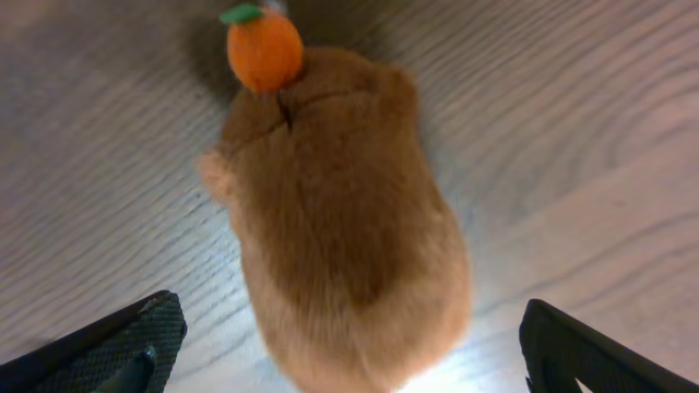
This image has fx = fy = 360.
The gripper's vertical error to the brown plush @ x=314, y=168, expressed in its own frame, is 0.04 meters up.
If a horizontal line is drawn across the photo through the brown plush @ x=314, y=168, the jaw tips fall below it.
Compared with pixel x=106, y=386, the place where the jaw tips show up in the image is higher.
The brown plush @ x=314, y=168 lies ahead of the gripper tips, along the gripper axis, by 0.01 meters.
